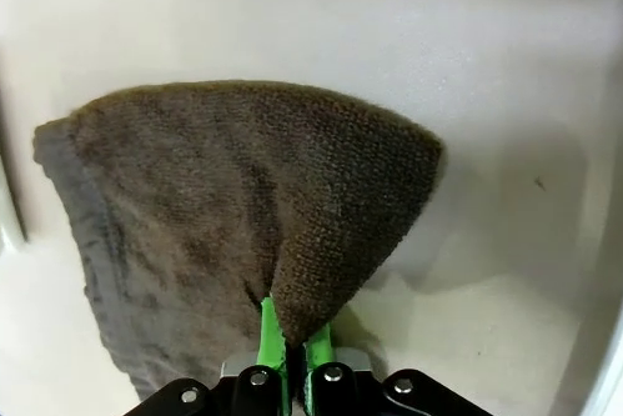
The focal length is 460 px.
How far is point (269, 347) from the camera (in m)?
0.12
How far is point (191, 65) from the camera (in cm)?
14.8
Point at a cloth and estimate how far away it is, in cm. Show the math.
Location: (212, 195)
Edges: (212, 83), (306, 337)
Size in the image = √((306 − 212)² + (337 − 83)²) = 271 px
Actual size ≈ 8.3 cm
Depth = focal length × actual size ÷ size in the image = 460 × 8.3 ÷ 271 = 14.1 cm
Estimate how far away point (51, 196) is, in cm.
21.4
